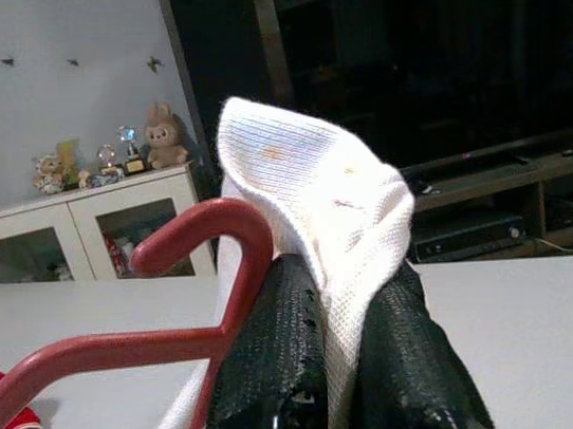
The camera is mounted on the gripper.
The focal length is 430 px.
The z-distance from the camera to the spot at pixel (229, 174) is 107 mm.
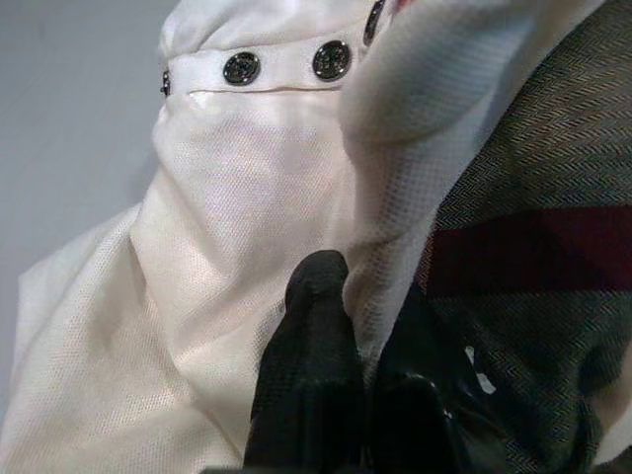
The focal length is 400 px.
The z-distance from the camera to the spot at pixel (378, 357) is 61 mm.
